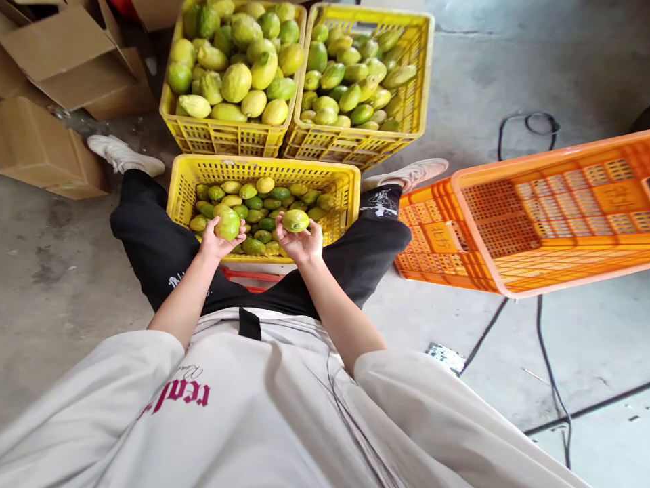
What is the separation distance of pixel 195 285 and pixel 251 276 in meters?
0.34

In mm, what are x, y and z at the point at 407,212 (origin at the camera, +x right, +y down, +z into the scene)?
(231, -127, 791)

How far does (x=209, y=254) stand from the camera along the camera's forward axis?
376mm

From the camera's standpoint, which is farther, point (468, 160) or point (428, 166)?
point (468, 160)

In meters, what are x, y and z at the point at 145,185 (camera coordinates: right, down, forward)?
(-0.495, -0.226, 0.471)

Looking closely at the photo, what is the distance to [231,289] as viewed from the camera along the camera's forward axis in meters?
0.38

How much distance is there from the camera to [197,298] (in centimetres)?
31.3

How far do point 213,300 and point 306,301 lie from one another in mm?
170

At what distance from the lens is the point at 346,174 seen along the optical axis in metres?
0.63

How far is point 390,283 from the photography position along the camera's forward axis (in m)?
0.93

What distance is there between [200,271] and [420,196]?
26.90 inches

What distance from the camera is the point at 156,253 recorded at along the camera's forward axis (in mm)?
333

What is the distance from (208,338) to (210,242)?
238 mm

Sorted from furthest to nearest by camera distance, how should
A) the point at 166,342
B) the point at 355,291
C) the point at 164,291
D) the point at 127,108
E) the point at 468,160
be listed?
the point at 468,160
the point at 127,108
the point at 355,291
the point at 164,291
the point at 166,342

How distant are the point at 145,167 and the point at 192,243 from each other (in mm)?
467

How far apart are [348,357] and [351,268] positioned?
0.20 meters

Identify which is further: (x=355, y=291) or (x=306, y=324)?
(x=355, y=291)

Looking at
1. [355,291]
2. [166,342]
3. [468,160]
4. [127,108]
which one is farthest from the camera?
[468,160]

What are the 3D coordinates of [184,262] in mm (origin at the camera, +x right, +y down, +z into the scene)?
(-268, 50, 354)

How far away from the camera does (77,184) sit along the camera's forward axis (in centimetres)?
44.0

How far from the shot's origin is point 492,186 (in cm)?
113.0

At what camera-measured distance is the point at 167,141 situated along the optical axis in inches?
25.64
